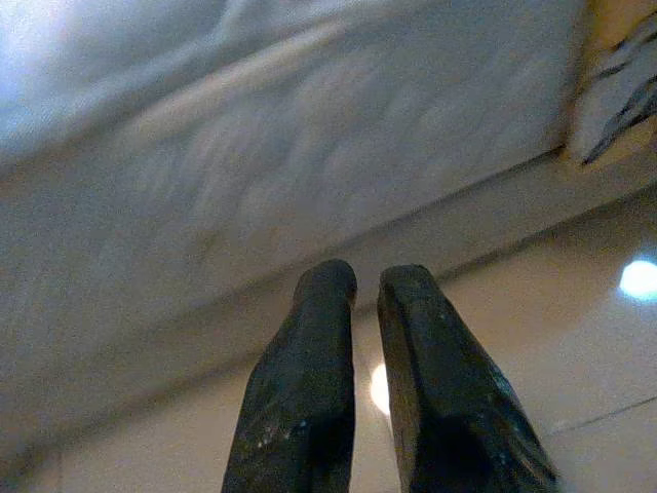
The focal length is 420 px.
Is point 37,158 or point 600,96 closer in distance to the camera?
point 37,158

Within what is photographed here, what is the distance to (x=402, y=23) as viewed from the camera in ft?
0.694

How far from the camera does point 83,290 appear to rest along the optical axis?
0.298 metres

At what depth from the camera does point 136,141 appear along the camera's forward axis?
0.222 meters

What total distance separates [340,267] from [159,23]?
16.8 centimetres

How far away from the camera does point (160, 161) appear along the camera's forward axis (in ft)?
0.770

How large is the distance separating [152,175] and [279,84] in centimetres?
9.0

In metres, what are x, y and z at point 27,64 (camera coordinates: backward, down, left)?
(-0.192, -0.086, 0.143)

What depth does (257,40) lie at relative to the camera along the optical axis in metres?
0.207

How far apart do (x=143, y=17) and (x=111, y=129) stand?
5.7 cm

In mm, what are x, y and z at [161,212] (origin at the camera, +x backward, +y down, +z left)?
(-262, -23, 109)

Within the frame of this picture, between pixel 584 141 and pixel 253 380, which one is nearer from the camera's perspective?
pixel 253 380

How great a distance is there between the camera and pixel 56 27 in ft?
0.622

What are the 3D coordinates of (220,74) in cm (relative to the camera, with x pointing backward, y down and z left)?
(-21.3, -8.9, 5.9)

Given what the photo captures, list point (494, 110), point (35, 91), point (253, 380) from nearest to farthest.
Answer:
1. point (253, 380)
2. point (35, 91)
3. point (494, 110)

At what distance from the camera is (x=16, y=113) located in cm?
19.5

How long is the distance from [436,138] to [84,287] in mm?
268

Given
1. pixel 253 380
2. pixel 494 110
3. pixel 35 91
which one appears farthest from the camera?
pixel 494 110

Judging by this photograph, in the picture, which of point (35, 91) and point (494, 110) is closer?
point (35, 91)

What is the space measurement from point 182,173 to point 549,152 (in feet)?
0.911

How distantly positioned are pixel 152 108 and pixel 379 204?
0.171 m

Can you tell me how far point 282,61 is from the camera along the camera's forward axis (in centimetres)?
21.5

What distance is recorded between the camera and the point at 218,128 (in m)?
0.231
